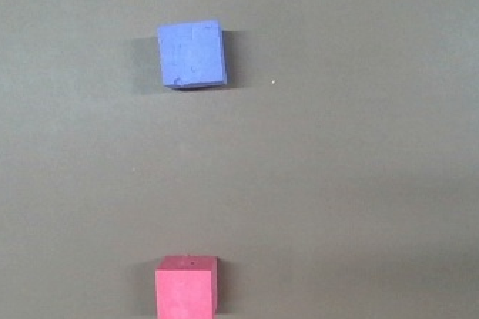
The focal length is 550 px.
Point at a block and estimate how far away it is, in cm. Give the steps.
Location: (191, 47)
Edges: (188, 23), (195, 87)
Size in pixels = sqrt((195 - 188)^2 + (87 - 23)^2) = 64 px
Actual size: about 6.2 cm
Depth = focal length * actual size / size in pixels = 550 * 6.2 / 64 = 53.3 cm
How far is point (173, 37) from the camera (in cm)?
54.1
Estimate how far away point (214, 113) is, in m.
0.611
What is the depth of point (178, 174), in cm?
62.4
